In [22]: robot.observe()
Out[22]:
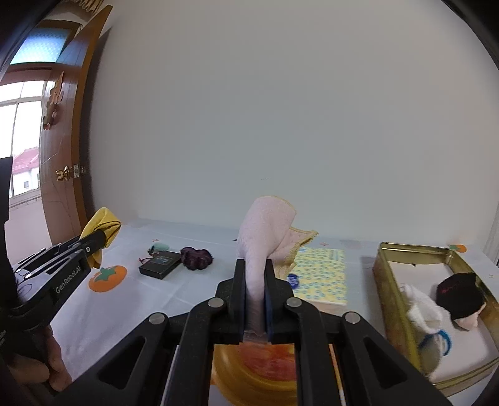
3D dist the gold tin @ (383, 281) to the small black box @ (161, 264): 349 mm.
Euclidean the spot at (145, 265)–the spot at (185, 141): 342 mm.
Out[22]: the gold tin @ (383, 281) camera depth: 220 mm.
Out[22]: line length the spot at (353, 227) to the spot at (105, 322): 505 mm.
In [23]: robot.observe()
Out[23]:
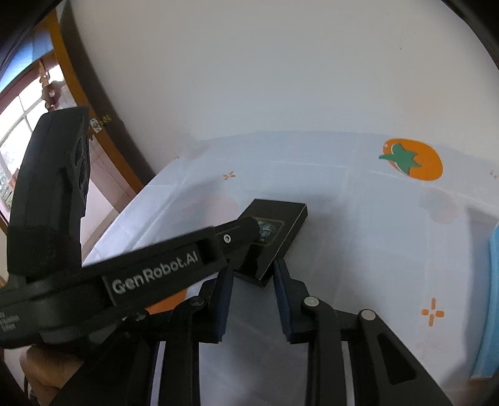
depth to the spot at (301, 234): 156 mm.
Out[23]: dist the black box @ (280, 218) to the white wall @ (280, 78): 221 mm.
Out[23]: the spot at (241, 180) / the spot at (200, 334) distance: 202 mm.
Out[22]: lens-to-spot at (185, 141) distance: 467 mm.
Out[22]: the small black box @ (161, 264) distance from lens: 280 mm.
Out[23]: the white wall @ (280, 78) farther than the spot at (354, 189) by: 61 mm.
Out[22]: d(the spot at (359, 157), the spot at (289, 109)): 189 mm.
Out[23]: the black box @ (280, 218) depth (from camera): 155 mm.
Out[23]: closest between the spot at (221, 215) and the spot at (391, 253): The spot at (391, 253).
